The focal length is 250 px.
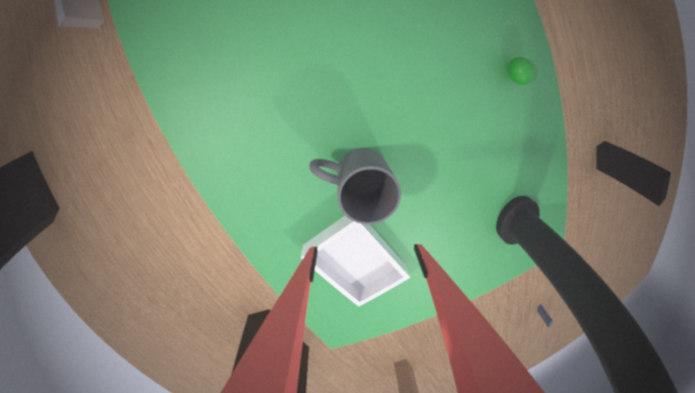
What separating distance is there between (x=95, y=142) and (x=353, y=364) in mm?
2691

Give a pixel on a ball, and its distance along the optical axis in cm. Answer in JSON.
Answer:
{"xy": [521, 71], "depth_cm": 24.6}

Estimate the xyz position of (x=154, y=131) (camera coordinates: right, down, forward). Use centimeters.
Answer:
(-102.3, -35.0, 105.0)

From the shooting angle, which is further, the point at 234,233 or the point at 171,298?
the point at 171,298

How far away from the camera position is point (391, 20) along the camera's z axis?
254mm

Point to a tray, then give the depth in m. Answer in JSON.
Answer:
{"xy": [356, 260], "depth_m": 0.395}

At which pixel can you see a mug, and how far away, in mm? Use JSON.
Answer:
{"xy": [363, 187], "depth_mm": 341}

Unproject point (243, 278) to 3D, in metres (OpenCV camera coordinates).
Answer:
(-0.664, 0.525, 1.474)

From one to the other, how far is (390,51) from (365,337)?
53.3 centimetres

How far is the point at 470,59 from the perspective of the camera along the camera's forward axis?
27.4cm

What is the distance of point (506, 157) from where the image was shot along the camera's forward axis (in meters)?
0.333

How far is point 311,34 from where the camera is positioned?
25.8 centimetres

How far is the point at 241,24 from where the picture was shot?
24.5 centimetres

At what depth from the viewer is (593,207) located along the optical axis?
138.9 cm

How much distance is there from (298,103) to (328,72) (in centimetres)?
5.2

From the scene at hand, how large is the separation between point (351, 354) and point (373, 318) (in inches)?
71.33

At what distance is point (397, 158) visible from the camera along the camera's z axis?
1.082ft

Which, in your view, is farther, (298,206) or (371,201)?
(298,206)

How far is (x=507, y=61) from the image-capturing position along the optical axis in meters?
0.272

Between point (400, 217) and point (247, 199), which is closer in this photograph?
point (247, 199)
